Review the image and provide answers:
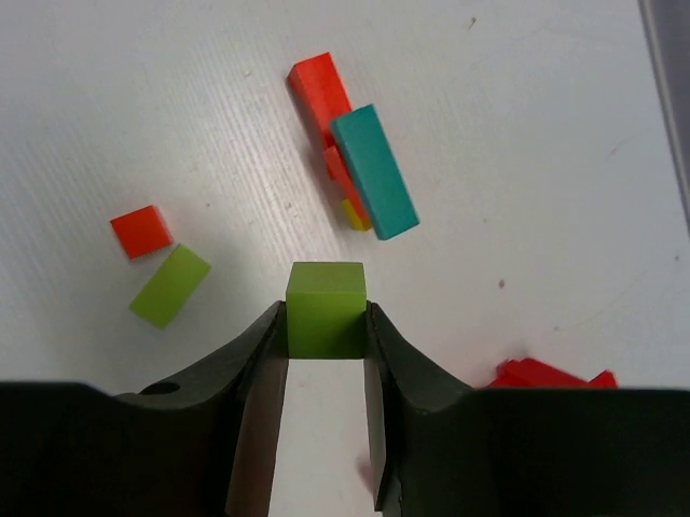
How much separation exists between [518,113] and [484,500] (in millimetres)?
361

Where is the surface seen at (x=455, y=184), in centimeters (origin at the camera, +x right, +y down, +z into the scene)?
(8.6, -6.2, 32.8)

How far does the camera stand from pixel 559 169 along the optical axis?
0.36 meters

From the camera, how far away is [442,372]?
0.09 metres

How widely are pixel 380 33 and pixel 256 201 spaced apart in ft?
0.49

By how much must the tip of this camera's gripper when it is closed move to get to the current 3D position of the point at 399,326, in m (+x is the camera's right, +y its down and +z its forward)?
(0.048, 0.031, 0.176)

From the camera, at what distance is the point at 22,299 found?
24.8cm

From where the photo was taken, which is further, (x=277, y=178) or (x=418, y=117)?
(x=418, y=117)

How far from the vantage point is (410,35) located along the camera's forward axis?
0.30m

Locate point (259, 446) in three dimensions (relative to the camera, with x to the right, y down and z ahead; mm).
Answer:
(-18, 38, 88)

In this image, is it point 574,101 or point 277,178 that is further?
point 574,101

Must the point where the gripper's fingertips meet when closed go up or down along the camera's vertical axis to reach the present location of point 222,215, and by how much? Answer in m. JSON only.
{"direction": "up", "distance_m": 0.049}

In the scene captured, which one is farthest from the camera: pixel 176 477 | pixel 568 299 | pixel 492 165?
pixel 568 299

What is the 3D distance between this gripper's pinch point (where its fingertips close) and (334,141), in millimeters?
155

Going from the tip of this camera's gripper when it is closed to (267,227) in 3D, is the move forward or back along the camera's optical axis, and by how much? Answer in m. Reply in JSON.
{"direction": "forward", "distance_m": 0.138}

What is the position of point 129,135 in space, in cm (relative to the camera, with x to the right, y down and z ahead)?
(-13.2, -8.0, 25.7)

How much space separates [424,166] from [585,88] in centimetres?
16.8

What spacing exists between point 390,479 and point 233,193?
0.24 meters

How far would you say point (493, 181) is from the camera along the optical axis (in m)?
0.34

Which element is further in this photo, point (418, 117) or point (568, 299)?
point (568, 299)

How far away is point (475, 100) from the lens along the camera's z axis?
1.070 ft

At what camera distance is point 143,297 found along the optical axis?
25.8cm

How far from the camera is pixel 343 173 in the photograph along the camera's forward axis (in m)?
0.26

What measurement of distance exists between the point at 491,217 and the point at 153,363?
0.27m

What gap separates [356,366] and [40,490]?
29.5 centimetres

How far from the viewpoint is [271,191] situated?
0.29m

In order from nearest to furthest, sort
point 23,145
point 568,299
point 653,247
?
point 23,145, point 568,299, point 653,247
